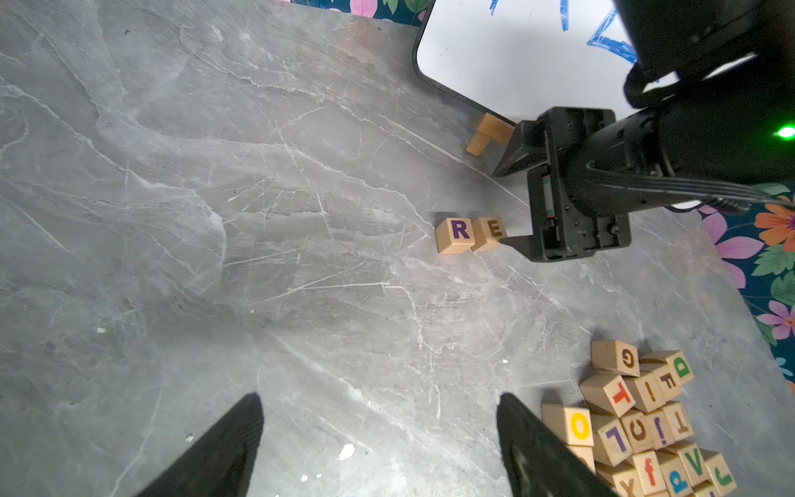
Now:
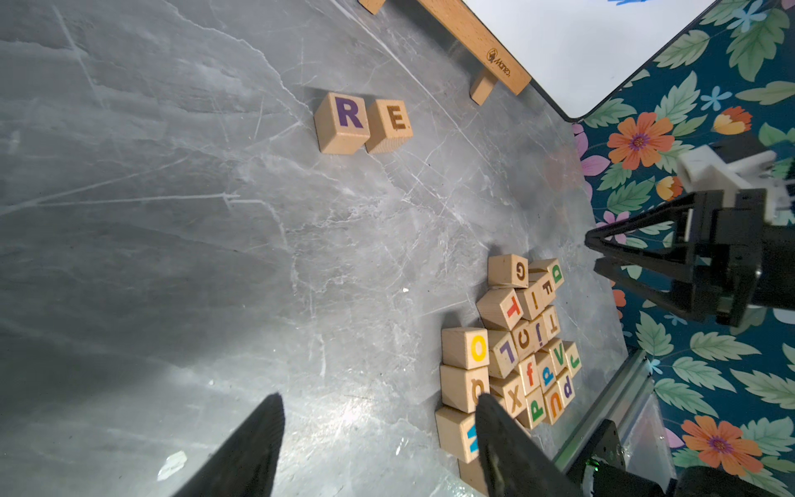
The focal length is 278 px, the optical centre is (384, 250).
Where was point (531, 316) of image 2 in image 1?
[647, 408]
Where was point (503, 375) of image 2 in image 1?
[612, 463]
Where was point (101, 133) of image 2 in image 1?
[329, 251]
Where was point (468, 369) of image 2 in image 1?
[569, 445]
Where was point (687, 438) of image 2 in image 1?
out of view
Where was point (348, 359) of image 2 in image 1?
[457, 410]
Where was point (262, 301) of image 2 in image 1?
[400, 353]
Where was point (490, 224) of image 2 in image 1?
[591, 309]
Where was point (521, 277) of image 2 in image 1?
[629, 365]
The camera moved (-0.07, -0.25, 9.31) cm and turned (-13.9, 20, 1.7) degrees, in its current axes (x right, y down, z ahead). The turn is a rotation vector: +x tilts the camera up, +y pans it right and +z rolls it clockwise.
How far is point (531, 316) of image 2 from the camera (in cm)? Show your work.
In image 1: (647, 408)
Lens distortion: small, but non-square pixels can throw off triangulation
Estimated depth ≈ 28.8 cm
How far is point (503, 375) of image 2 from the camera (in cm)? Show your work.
In image 1: (612, 463)
Lens distortion: small, but non-square pixels can throw off triangulation
Estimated depth ≈ 25.1 cm
